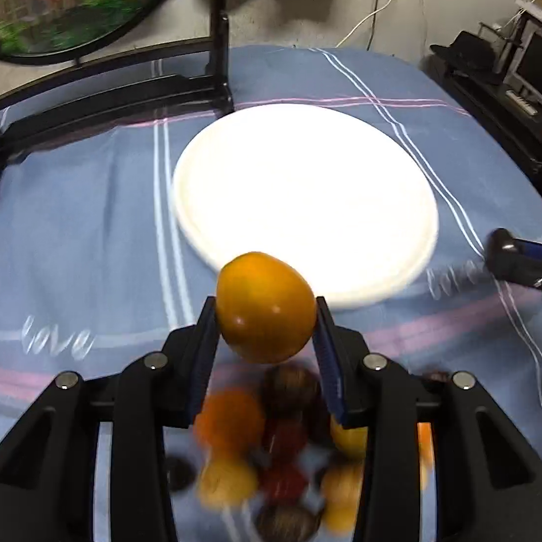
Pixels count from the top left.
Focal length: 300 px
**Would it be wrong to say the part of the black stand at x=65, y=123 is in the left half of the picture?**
No

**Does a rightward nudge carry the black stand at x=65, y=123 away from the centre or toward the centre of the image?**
Toward the centre

